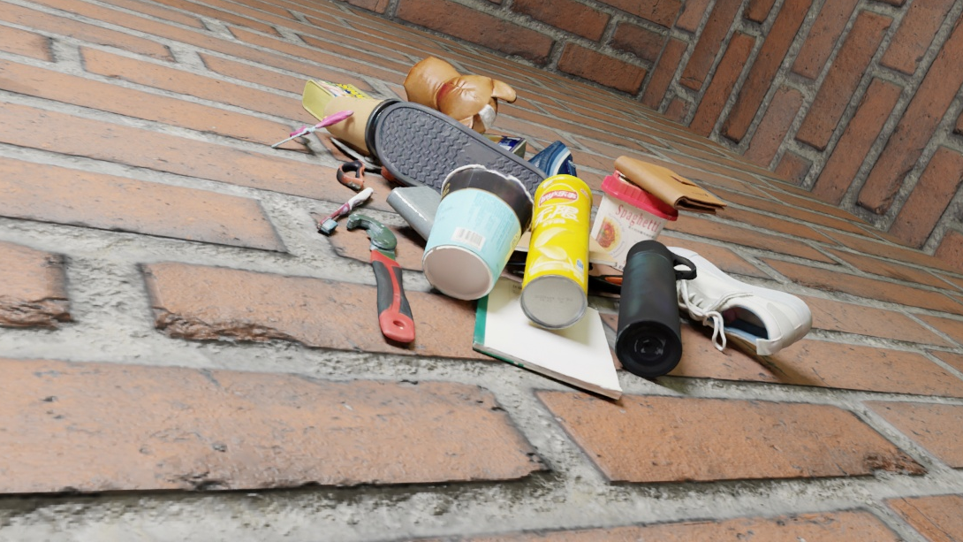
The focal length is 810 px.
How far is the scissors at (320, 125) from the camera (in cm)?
114.6
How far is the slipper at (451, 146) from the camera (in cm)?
113.5
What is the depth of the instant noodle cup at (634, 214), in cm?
119.0
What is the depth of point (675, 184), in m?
1.125
